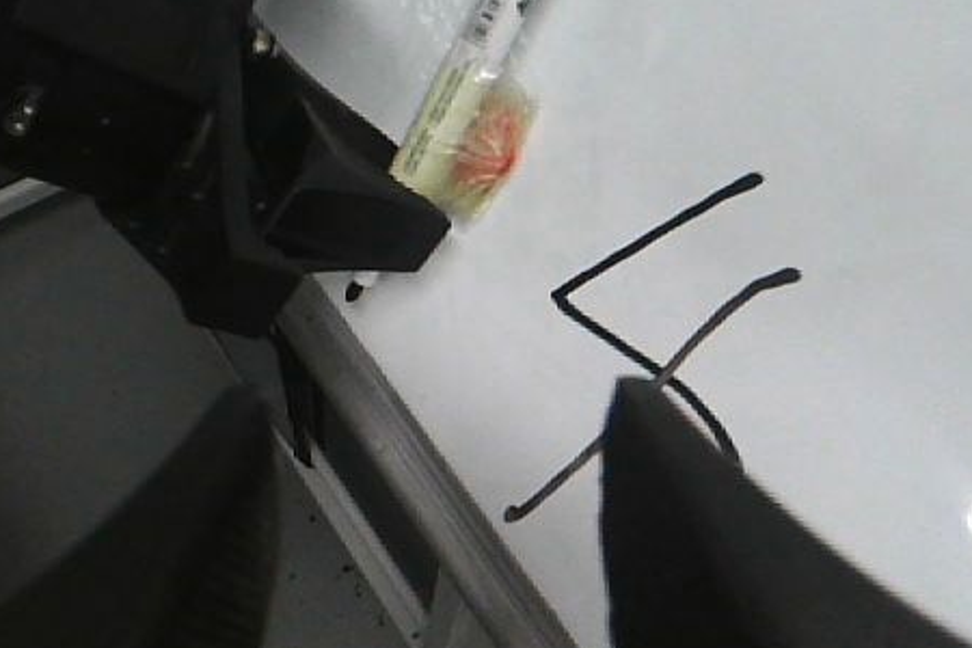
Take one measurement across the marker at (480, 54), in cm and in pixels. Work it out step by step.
Physical size ≈ 1.7 cm
Opposite edges: (453, 42), (504, 66)
Size in the image = √((504 − 453)² + (66 − 42)²) = 56 px
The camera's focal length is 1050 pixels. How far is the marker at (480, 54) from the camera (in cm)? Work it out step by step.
Distance from the camera = focal length × physical size / size in the image = 1050 × 1.7 / 56 = 31.9 cm
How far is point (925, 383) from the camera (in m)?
0.261
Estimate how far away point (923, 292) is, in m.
0.263
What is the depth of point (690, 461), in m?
0.093
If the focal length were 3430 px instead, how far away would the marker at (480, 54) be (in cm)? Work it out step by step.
Distance from the camera = focal length × physical size / size in the image = 3430 × 1.7 / 56 = 104.1 cm
